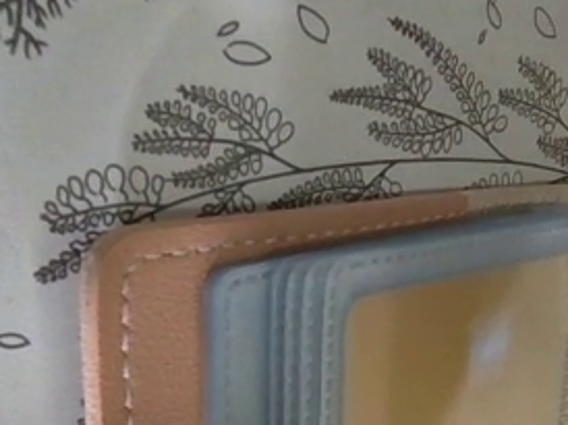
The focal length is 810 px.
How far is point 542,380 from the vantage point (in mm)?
119

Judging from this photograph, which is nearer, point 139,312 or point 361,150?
point 139,312

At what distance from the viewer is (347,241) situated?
0.099 m

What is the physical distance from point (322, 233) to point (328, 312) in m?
0.010

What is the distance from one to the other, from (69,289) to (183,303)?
0.011m

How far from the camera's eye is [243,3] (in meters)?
0.092

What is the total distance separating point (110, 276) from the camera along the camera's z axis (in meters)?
0.081

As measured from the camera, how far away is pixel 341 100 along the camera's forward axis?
103 millimetres

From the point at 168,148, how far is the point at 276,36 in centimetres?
1.9

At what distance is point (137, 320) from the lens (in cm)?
8.3

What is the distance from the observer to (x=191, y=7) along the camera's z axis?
0.088 m

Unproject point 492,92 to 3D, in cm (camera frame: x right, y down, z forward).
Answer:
(3.1, -1.8, 12.1)

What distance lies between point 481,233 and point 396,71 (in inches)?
0.96

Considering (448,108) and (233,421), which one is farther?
(448,108)

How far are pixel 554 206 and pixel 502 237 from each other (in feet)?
0.071

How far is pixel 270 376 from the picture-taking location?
90 mm

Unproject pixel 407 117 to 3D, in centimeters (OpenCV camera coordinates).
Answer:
(1.7, -1.3, 11.0)

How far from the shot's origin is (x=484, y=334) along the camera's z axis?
10.9 cm

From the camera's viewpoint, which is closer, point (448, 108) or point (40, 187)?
point (40, 187)

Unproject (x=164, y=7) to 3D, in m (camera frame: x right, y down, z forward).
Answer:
(-0.012, -0.021, 0.086)
